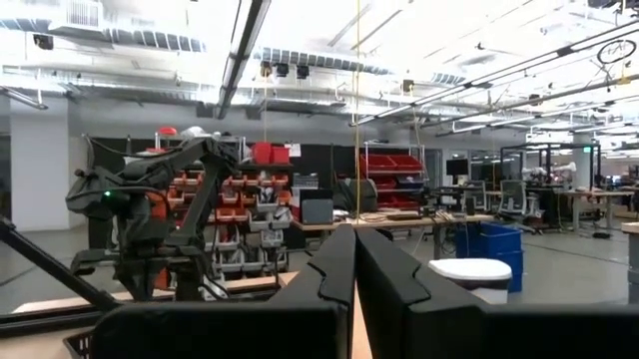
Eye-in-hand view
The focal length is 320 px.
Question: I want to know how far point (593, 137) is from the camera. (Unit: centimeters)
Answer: 478.0

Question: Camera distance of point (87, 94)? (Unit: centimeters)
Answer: 411.8

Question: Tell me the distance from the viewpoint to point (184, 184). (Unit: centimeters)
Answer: 222.7

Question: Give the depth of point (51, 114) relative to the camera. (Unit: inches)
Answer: 162.9

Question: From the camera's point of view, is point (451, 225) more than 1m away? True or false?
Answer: True

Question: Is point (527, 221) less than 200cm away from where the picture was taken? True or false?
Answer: False

